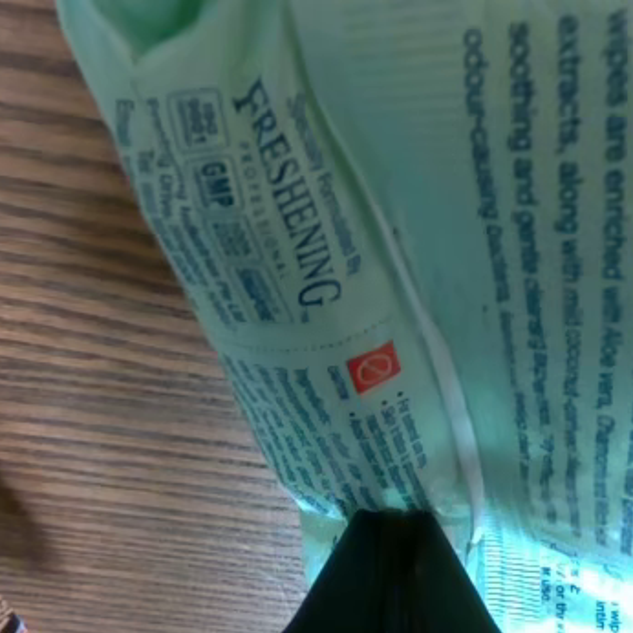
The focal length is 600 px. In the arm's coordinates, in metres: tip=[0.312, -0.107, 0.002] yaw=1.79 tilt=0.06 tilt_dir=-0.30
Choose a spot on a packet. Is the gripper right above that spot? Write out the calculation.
Packet: at (525, 216)
Going straight down, the gripper lands at: (391, 519)
Error right in the image ~ 0.016 m
Error up in the image ~ 0.054 m
Image right, in the arm's axes = (cos(yaw), sin(yaw)) = (cos(1.79), sin(1.79)) = (-0.217, 0.976)
Image up, in the arm's axes = (-sin(yaw), cos(yaw)) = (-0.976, -0.217)
Move = error right * image right + error up * image up = 0.016 * (-0.217, 0.976) + 0.054 * (-0.976, -0.217) = (-0.056, 0.004) m
New position = tip + move = (0.312, -0.107) + (-0.056, 0.004) = (0.256, -0.103) m
Length of the move = sqrt((-0.056)**2 + 0.004**2) = 0.056 m
Lined up (within 0.02 m)? 0.056 >= 0.02, so no
